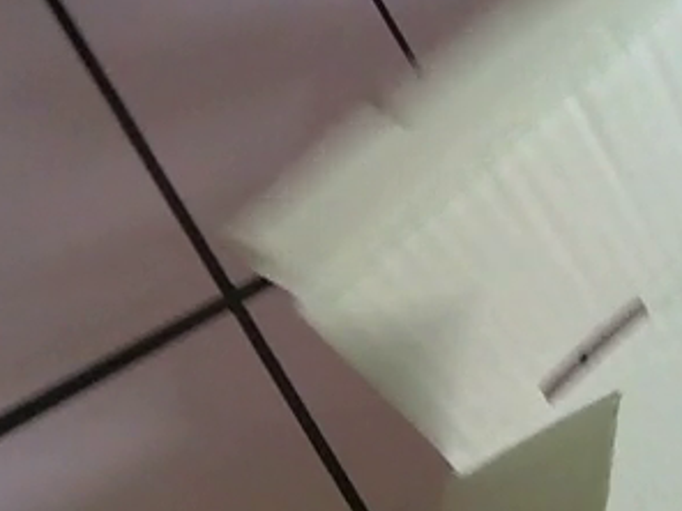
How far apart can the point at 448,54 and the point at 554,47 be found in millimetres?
181

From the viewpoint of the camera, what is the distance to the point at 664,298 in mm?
139

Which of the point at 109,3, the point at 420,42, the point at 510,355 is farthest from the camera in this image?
the point at 420,42

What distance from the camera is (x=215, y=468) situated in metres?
0.187

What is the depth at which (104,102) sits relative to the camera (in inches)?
8.10

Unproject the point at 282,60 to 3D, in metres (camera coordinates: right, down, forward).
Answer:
(-0.015, -0.050, 0.243)

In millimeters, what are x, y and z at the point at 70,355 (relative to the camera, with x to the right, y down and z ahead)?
(-53, 20, 178)

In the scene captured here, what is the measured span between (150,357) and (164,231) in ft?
0.097

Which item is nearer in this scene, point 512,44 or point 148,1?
point 512,44

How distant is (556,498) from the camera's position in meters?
0.121

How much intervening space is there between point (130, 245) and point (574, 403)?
101 mm

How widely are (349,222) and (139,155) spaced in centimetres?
11.4

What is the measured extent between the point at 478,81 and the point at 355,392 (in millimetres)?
122

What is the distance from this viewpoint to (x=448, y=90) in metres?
0.106

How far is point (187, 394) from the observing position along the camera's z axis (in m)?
0.190

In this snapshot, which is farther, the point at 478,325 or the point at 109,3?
the point at 109,3

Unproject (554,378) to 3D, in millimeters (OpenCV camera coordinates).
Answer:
(32, 19, 135)

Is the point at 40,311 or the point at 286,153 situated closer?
the point at 40,311

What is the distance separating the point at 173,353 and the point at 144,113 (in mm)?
56

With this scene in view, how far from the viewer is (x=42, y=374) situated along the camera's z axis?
174 millimetres

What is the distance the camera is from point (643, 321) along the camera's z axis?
140 millimetres

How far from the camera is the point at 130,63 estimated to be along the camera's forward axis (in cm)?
21.4

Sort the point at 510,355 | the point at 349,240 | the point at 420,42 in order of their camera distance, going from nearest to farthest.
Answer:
1. the point at 349,240
2. the point at 510,355
3. the point at 420,42
